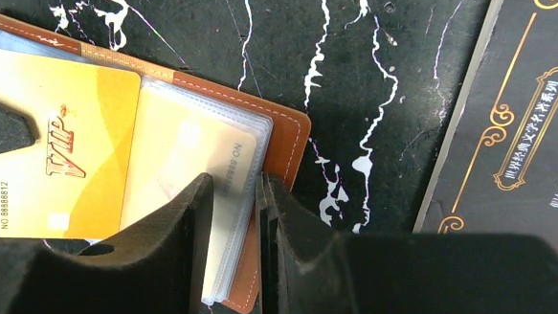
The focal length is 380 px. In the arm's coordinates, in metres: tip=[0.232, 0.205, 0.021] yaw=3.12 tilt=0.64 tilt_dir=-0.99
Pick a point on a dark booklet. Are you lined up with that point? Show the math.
Dark booklet: pixel (511, 94)
Spot straight below the gripper: (233, 179)
Gap right in the image ~ 0.086 m
Gap up in the image ~ 0.044 m
Image right, in the arm's axes = (cos(yaw), sin(yaw)) = (cos(3.12), sin(3.12)) = (-1.000, 0.022)
Image up, in the arm's axes = (-sin(yaw), cos(yaw)) = (-0.022, -1.000)
Move = gap right * image right + gap up * image up = 0.086 * (-1.000, 0.022) + 0.044 * (-0.022, -1.000) = (-0.087, -0.042) m
Target = tip + move = (0.232, 0.205) + (-0.087, -0.042) = (0.145, 0.163) m
Length of the move = sqrt((-0.087)**2 + (-0.042)**2) = 0.097 m
Lined up (within 0.02 m)? 0.097 >= 0.02, so no
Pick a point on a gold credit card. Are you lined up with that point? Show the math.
Gold credit card: pixel (63, 152)
Spot straight below the gripper: (233, 179)
Gap right in the image ~ -0.068 m
Gap up in the image ~ 0.007 m
Image right, in the arm's axes = (cos(yaw), sin(yaw)) = (cos(3.12), sin(3.12)) = (-1.000, 0.022)
Image up, in the arm's axes = (-sin(yaw), cos(yaw)) = (-0.022, -1.000)
Move = gap right * image right + gap up * image up = -0.068 * (-1.000, 0.022) + 0.007 * (-0.022, -1.000) = (0.068, -0.008) m
Target = tip + move = (0.232, 0.205) + (0.068, -0.008) = (0.300, 0.197) m
Length of the move = sqrt(0.068**2 + (-0.008)**2) = 0.068 m
Lined up (within 0.02 m)? 0.068 >= 0.02, so no
